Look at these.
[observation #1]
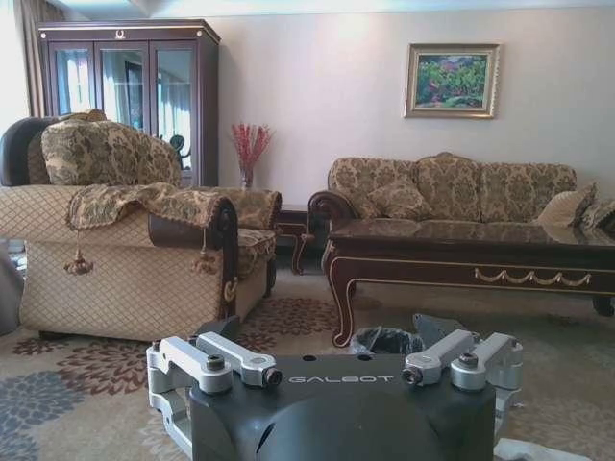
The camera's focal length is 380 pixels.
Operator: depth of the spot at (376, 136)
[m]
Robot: approx. 3.62 metres
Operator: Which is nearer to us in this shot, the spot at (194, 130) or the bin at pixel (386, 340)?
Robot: the bin at pixel (386, 340)
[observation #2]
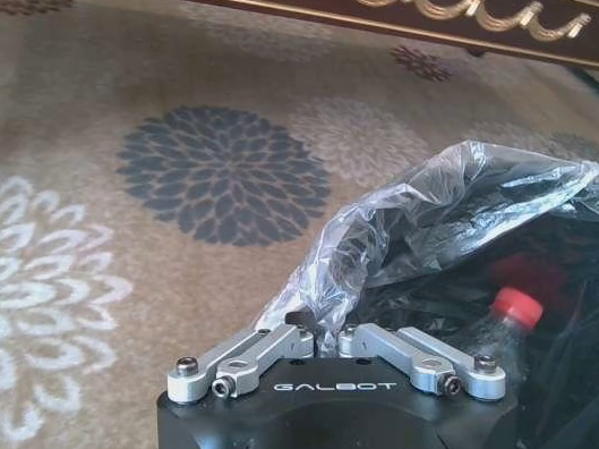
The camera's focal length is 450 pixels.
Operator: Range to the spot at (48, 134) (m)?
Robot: approx. 0.74 metres
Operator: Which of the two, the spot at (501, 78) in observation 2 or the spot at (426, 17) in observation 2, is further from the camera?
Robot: the spot at (501, 78) in observation 2
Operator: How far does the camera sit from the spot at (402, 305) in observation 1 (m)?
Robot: approx. 2.33 metres
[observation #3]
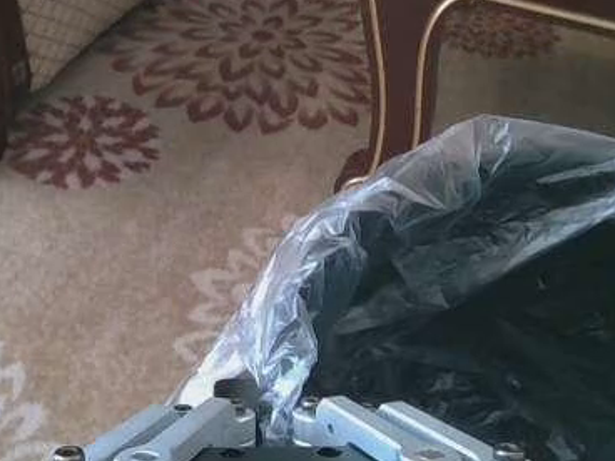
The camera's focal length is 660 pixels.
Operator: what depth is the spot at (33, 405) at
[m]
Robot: approx. 0.62 metres
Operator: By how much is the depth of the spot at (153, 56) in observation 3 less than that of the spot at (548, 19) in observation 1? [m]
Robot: 2.21 metres
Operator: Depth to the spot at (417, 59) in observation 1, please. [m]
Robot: approx. 3.48 metres
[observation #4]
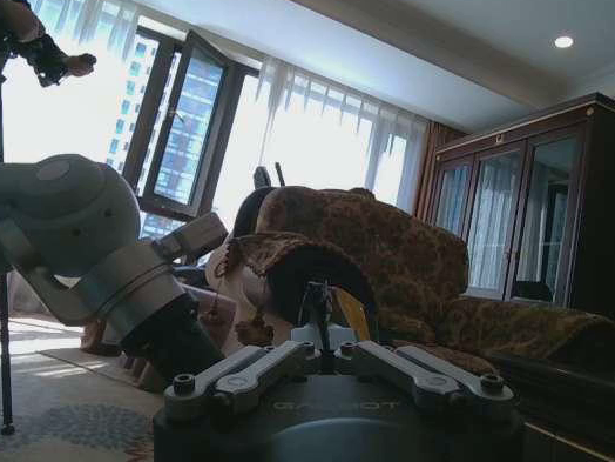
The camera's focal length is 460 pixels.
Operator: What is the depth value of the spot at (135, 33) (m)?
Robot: approx. 3.53 metres
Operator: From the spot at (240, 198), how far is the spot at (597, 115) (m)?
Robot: approx. 2.54 metres
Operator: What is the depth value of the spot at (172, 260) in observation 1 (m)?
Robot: approx. 1.53 metres
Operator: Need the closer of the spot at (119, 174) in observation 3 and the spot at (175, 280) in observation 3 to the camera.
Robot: the spot at (175, 280) in observation 3
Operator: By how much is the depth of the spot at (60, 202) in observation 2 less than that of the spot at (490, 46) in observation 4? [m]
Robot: 2.70 metres
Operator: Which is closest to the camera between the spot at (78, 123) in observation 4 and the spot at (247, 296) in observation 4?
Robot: the spot at (247, 296) in observation 4
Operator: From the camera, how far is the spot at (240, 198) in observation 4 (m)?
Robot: approx. 3.73 metres
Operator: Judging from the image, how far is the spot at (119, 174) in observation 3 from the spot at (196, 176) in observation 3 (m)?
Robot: approx. 0.10 metres
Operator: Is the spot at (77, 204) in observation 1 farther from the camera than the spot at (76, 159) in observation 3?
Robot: yes
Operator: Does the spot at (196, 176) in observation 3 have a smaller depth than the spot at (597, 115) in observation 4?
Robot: yes
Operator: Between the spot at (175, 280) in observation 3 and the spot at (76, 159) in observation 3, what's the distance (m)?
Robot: approx. 0.26 metres
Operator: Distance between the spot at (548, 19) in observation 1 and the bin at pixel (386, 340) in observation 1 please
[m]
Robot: approx. 3.59 metres
